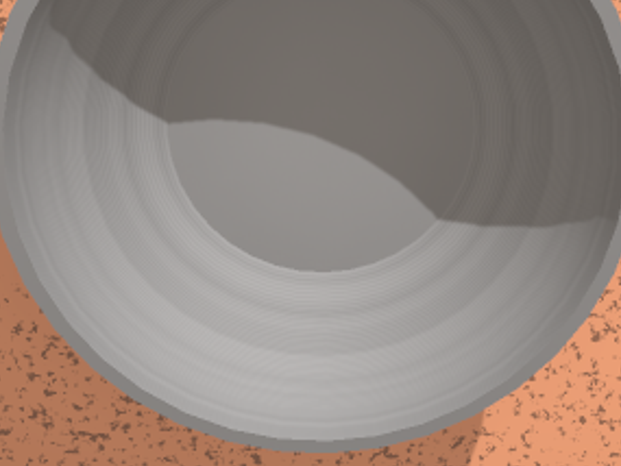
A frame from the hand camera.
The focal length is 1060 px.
What is the distance between the camera and the bowl near (314,136)?
a: 31.4 cm
b: 44.6 cm
c: 63.3 cm
d: 22.1 cm
d
What's the distance from my viewpoint to the point at (556,281)?
a: 20.9 cm
b: 14.5 cm
a
Can you tell how far the point at (64,11) is from the camera?
a: 19.1 cm
b: 33.2 cm
a
Find the depth of the point at (151,114).
a: 21.8 cm
b: 38.2 cm
a
How far into the scene is the point at (282,144), counting from the camera?
a: 10.1 cm
b: 4.6 cm
c: 22.2 cm
d: 2.1 cm
c
How far is the point at (467,399) from where the picture was taken?
a: 13.6 cm
b: 8.7 cm
c: 21.2 cm
c
depth from camera for the point at (367,319)
a: 22.9 cm
b: 10.3 cm
c: 15.3 cm
d: 6.9 cm
a
I'd like the distance from the camera to the point at (120,262).
a: 21.8 cm
b: 10.9 cm
c: 43.6 cm
d: 5.4 cm
a
